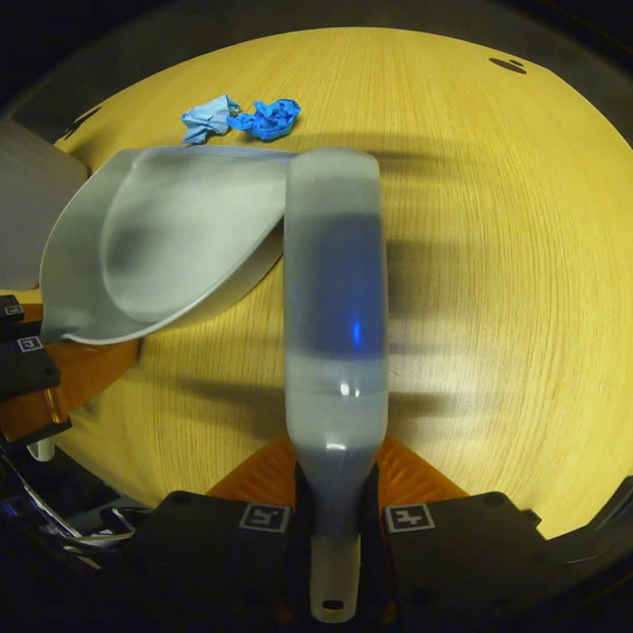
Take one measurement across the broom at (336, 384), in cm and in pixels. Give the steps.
True span ≈ 3.2 cm
Edge pixels: (285, 386), (386, 384)
Span in the image = √((386 − 285)² + (386 − 384)²) = 101 px
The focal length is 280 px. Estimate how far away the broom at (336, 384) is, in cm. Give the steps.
Distance = focal length × true span / span in the image = 280 × 3.2 / 101 = 8.9 cm
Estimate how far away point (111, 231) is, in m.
0.168
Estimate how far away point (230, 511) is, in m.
0.060
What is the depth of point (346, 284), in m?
0.081
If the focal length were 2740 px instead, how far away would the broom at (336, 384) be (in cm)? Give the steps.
Distance = focal length × true span / span in the image = 2740 × 3.2 / 101 = 86.8 cm
